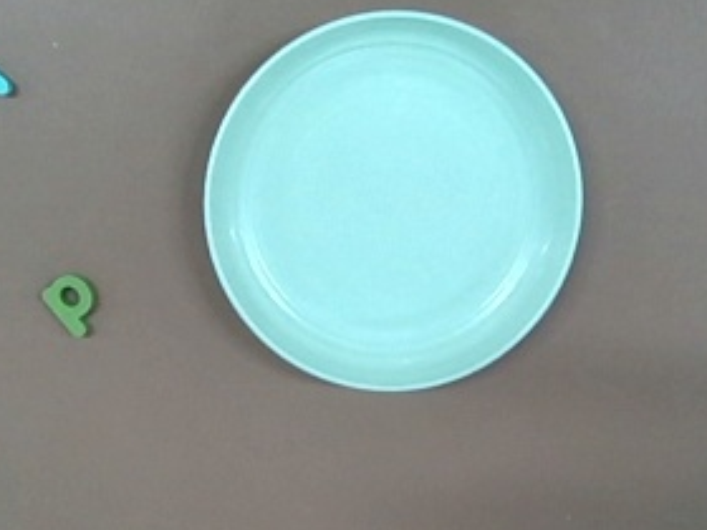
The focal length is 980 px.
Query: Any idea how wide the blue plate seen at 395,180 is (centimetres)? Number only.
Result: 19.7
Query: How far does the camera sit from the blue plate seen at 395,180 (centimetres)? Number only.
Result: 52.8
